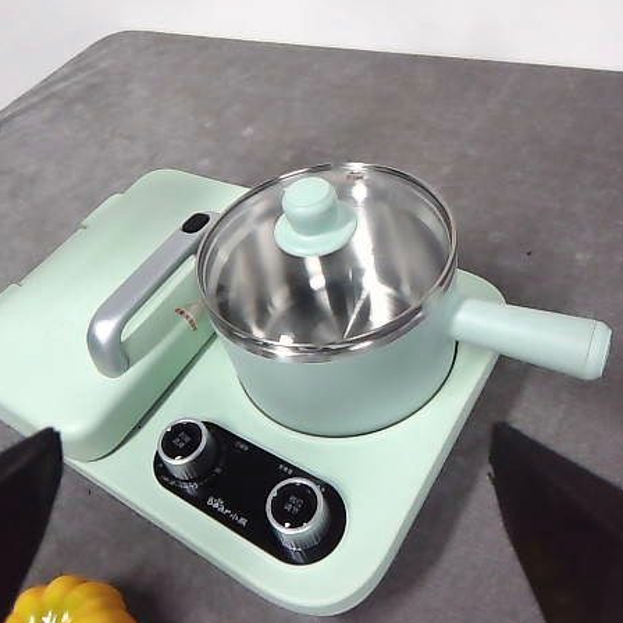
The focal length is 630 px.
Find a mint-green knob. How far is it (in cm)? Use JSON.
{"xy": [317, 224], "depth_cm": 35.2}
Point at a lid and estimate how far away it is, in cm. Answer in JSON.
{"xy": [321, 266], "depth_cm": 35.6}
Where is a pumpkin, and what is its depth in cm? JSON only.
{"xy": [74, 602], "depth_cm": 36.3}
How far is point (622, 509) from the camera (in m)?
0.087
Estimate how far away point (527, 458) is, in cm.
10.5
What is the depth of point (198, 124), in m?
0.803
